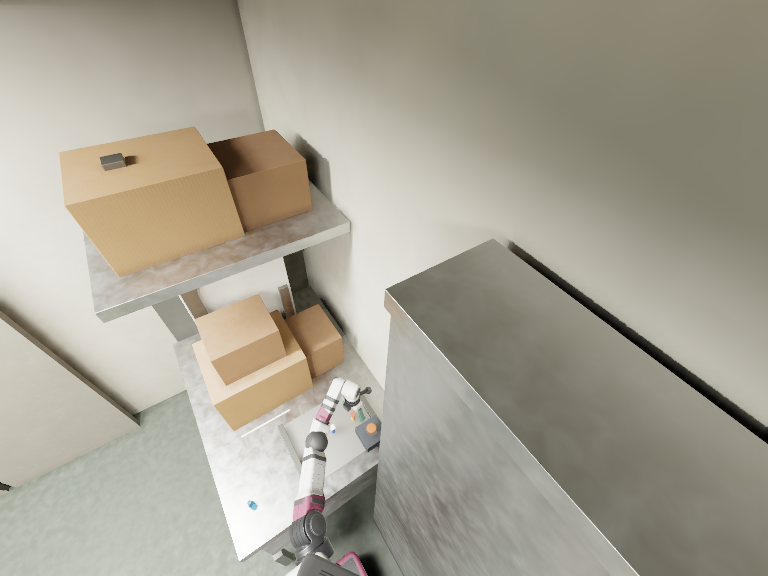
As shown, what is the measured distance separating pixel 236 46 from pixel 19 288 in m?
1.602

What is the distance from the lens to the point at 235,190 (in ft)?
3.893

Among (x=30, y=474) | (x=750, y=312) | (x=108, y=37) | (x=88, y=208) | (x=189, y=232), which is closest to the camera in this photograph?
(x=750, y=312)

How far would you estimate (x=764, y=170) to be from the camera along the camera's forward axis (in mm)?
377

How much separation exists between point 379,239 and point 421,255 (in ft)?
0.814

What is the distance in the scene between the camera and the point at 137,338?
7.481 feet

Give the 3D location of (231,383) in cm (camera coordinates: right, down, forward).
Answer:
(-71.0, 44.4, 159.4)

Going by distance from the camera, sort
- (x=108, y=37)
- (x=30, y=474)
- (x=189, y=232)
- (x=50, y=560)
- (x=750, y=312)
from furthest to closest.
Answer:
1. (x=30, y=474)
2. (x=50, y=560)
3. (x=108, y=37)
4. (x=189, y=232)
5. (x=750, y=312)

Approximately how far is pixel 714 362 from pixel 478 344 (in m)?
0.332

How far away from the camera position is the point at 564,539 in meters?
0.452

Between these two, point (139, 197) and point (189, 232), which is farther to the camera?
point (189, 232)

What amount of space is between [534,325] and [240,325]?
1341mm

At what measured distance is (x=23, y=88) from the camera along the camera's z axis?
1.301 m

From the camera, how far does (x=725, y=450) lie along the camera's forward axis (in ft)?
1.422

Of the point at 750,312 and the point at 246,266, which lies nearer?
the point at 750,312

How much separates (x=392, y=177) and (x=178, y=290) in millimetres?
793

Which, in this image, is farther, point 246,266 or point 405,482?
point 246,266

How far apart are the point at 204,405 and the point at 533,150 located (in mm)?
1954

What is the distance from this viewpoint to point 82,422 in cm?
230.2

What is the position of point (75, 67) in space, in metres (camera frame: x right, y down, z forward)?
(-1.208, -0.863, 1.342)

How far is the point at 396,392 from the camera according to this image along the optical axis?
80.1 cm

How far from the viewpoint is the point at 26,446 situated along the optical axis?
7.128 ft

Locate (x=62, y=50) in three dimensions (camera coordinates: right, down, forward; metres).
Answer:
(-1.215, -0.898, 1.295)
